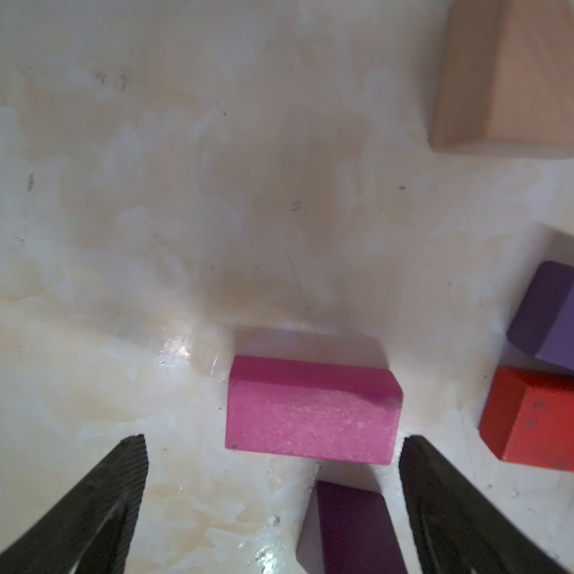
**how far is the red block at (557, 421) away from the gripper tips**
102 millimetres.

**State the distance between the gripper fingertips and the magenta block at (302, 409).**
21 millimetres.

